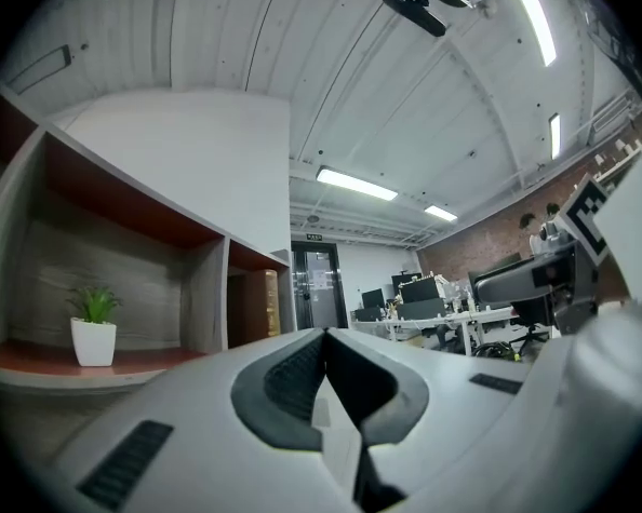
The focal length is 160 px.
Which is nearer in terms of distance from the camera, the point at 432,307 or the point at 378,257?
the point at 432,307

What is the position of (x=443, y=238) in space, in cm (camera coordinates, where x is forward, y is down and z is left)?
(395.0, -49.3, -345.7)

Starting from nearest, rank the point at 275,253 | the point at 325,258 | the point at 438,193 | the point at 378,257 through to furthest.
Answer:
the point at 275,253 < the point at 438,193 < the point at 325,258 < the point at 378,257

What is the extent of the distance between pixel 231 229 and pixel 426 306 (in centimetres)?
228.3

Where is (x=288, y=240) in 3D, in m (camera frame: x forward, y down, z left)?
(0.677, -0.068, 0.139)

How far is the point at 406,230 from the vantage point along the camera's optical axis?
3.66 m

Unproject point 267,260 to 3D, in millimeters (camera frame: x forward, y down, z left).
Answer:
(424, 12, 143)

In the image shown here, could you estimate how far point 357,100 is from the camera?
1193 mm

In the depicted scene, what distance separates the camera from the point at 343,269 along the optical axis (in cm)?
385.3

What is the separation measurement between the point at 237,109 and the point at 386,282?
14.509 ft

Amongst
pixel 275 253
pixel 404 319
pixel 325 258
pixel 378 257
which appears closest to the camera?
pixel 275 253

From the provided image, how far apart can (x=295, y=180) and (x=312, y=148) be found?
58.5 cm

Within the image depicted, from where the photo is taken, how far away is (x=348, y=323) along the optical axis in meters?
3.43

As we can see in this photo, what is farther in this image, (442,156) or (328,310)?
(328,310)

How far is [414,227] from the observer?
366.8 centimetres

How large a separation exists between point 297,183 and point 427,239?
4172 mm

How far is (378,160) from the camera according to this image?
6.415 feet

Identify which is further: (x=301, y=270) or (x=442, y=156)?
(x=301, y=270)

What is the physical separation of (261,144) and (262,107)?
21.12 inches

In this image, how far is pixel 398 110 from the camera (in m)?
1.27

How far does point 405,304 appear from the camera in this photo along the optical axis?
2168mm

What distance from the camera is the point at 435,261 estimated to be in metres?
4.22

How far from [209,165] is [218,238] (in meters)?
0.64
